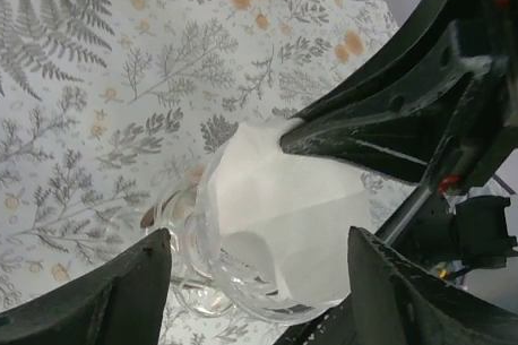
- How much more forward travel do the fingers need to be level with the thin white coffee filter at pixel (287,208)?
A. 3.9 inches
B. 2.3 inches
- B.
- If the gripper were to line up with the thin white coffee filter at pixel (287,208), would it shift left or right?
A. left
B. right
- B.
